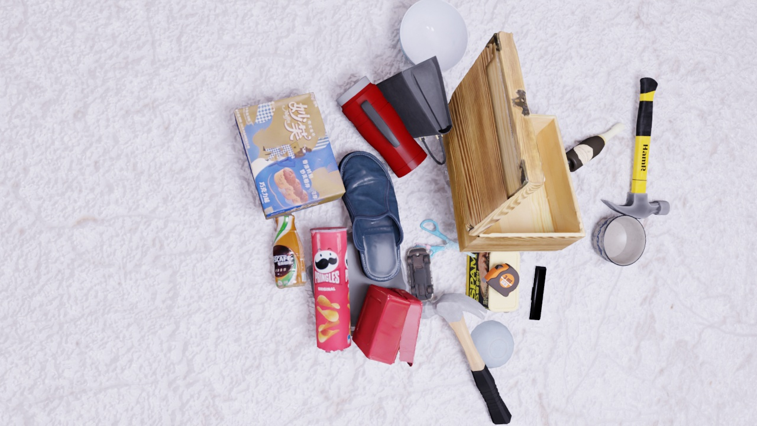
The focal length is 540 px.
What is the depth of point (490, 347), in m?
1.16
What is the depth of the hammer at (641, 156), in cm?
125.4
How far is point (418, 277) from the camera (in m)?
1.11
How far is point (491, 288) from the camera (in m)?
1.10
